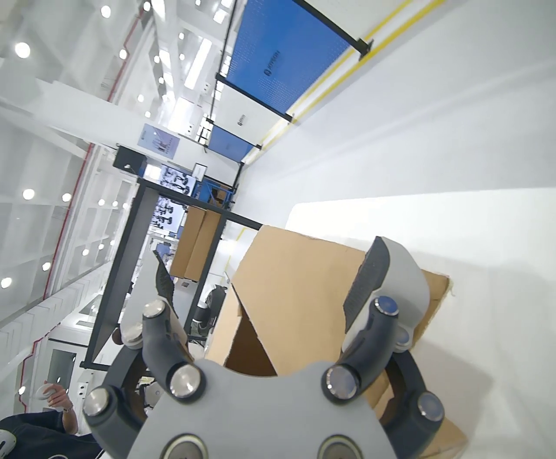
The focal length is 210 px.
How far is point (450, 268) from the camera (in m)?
0.220
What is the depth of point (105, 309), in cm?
74.0
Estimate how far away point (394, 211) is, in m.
0.307
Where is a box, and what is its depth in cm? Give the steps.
Location: (201, 224)
Edge pixels: (179, 239), (209, 248)
Span in the image = sqrt((209 - 179)**2 + (248 - 239)**2) = 31 px
Actual span ~ 12.0 cm
Depth = focal length * actual span / span in the image = 210 * 12.0 / 31 = 81.3 cm
